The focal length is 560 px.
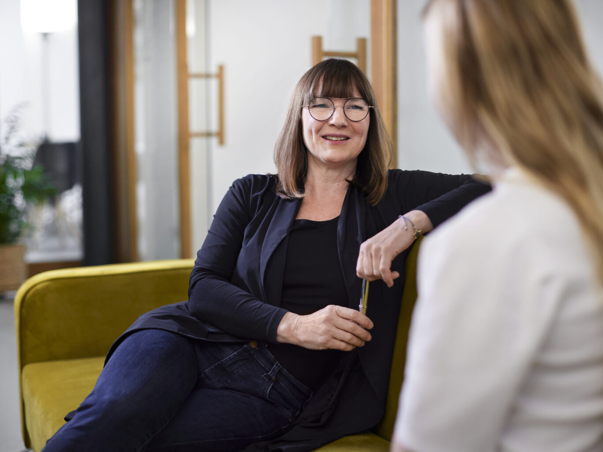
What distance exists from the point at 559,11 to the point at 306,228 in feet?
2.97

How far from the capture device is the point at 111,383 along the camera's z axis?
1179 millimetres

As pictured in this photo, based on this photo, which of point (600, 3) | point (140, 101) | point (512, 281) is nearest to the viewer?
point (512, 281)

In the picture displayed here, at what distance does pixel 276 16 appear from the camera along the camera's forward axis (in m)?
2.58

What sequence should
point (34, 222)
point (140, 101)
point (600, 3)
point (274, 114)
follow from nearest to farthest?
point (600, 3) → point (274, 114) → point (140, 101) → point (34, 222)

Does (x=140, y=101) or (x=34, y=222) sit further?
(x=34, y=222)

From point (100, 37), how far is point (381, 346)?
4568 millimetres

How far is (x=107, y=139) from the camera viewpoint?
16.5 feet

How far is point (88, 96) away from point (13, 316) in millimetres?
2065

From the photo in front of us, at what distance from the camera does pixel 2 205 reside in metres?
4.31

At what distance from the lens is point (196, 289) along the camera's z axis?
142 cm

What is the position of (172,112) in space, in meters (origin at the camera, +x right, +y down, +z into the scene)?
(-0.87, -0.77, 3.80)

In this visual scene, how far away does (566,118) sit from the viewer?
59 centimetres

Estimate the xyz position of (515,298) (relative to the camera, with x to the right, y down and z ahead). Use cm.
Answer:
(20, 7, 52)

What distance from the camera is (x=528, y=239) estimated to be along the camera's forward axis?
52cm

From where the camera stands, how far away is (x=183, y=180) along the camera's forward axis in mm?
3672

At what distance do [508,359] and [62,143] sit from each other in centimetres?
539

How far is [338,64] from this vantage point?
1490 millimetres

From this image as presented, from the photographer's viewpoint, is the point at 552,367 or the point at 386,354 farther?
the point at 386,354

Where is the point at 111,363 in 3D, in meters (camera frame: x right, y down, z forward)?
(-0.43, 0.31, 1.28)

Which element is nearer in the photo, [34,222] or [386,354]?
[386,354]

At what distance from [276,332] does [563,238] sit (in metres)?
0.82

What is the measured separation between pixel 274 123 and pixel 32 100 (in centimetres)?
343
